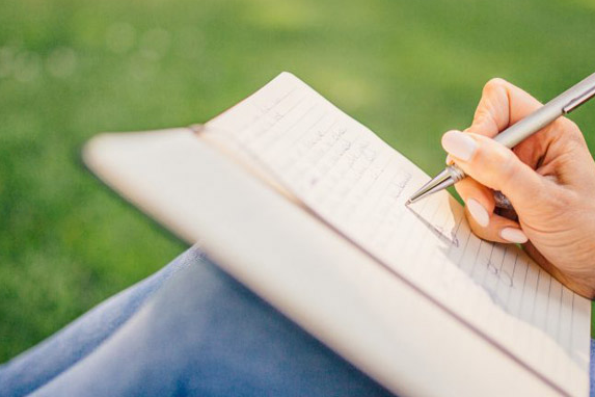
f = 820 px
Along the camera's viewing axis, the open notebook at pixel [367, 260] is 30.5 centimetres out.
